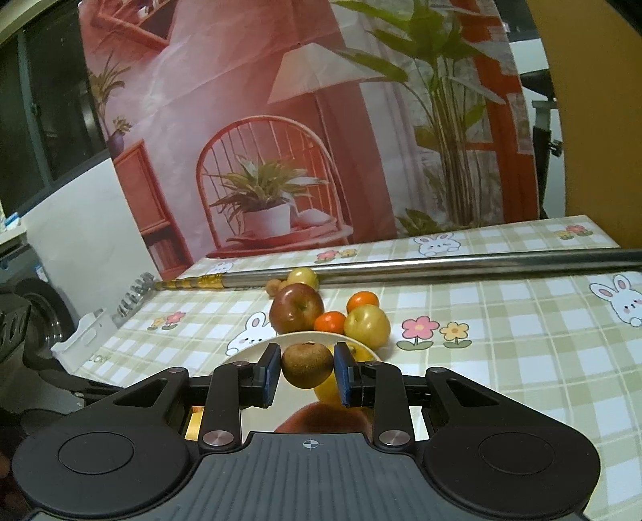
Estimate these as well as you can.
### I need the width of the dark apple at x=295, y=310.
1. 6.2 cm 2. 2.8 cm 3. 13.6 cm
1

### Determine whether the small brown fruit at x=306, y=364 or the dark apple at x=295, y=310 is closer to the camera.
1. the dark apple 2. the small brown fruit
2

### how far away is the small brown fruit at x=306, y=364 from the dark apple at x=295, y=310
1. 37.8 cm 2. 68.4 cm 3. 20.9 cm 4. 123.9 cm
3

